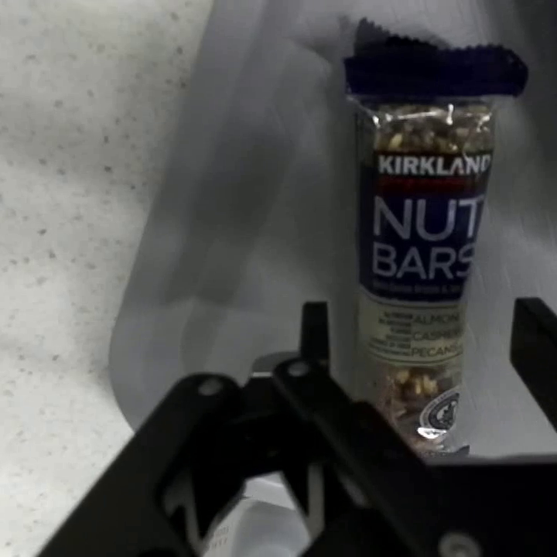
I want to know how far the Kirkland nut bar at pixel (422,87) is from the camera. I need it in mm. 141 millimeters
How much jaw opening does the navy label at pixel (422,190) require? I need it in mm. 33 millimeters
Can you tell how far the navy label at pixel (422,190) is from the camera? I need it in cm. 15.2 centimeters
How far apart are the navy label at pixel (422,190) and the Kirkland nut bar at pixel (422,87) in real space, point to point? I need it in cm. 2.7 centimeters
